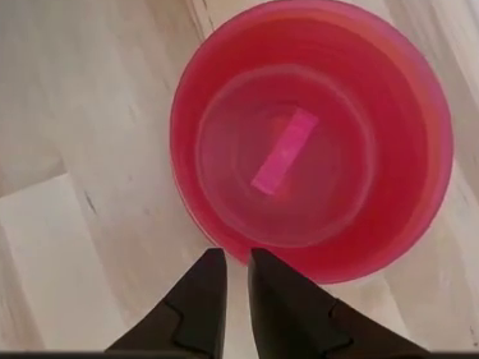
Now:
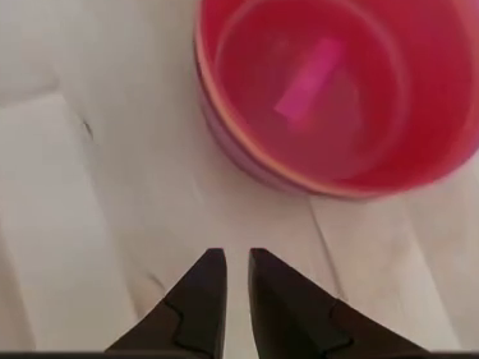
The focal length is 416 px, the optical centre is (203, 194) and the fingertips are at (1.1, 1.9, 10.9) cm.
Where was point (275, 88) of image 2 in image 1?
[254, 162]
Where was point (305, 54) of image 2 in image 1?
[282, 128]
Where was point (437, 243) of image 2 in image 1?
[410, 292]
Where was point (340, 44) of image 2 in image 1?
[315, 117]
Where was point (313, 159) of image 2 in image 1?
[290, 224]
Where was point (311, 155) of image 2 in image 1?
[288, 221]
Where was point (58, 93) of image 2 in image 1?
[66, 175]
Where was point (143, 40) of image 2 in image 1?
[137, 122]
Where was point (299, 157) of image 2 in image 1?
[277, 224]
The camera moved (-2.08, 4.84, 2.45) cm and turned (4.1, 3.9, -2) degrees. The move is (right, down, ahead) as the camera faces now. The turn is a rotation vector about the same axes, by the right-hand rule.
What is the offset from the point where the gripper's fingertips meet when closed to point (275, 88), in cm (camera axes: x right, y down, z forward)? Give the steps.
Match in image 1: (254, 162)
Lens distortion: small
Corrected for the turn = (254, 162) rotated by (-4.1, -3.9, 2) degrees = (226, 193)
Shift in y = 193 − 88 = 105 px
Pixels from centre = 193 − 194 = -1 px
Depth = (focal length × move down − pixels from centre × move ahead) ÷ shift = (416 × 4.84 − (-1) × 2.45) ÷ 105 = (2013.44 − (-2.45)) ÷ 105 = 2015.89 ÷ 105 = 19.2 cm
Right of the camera = (x − centre x) × depth ÷ focal length = (275 − 203) × 19.2 ÷ 416 = 3.3 cm
Down from the camera = (y − centre y) × depth ÷ focal length = (88 − 194) × 19.2 ÷ 416 = -4.9 cm
From the fingertips = (right, down, depth) − fingertips = (3.3, -4.9, 19.2) − (1.1, 1.9, 10.9) = (2.2, -6.8, 8.3) cm
Is that point where the fingertips would close? no
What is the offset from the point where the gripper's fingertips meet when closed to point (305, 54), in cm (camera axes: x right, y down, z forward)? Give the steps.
Match in image 1: (282, 128)
Lens distortion: small
Corrected for the turn = (282, 128) rotated by (-4.1, -3.9, 2) degrees = (254, 161)
Shift in y = 161 − 54 = 107 px
Pixels from centre = 161 − 194 = -33 px
Depth = (focal length × move down − pixels from centre × move ahead) ÷ shift = (416 × 4.84 − (-33) × 2.45) ÷ 107 = (2013.44 − (-80.85)) ÷ 107 = 2094.29 ÷ 107 = 19.6 cm
Right of the camera = (x − centre x) × depth ÷ focal length = (305 − 203) × 19.6 ÷ 416 = 4.8 cm
Down from the camera = (y − centre y) × depth ÷ focal length = (54 − 194) × 19.6 ÷ 416 = -6.6 cm
From the fingertips = (right, down, depth) − fingertips = (4.8, -6.6, 19.6) − (1.1, 1.9, 10.9) = (3.7, -8.5, 8.7) cm
Is that point where the fingertips would close? no
